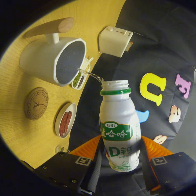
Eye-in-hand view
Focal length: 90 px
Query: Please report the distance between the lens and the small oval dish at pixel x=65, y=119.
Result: About 15.9 in
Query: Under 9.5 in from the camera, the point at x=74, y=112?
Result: No
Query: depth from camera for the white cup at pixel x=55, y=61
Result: About 2.7 in
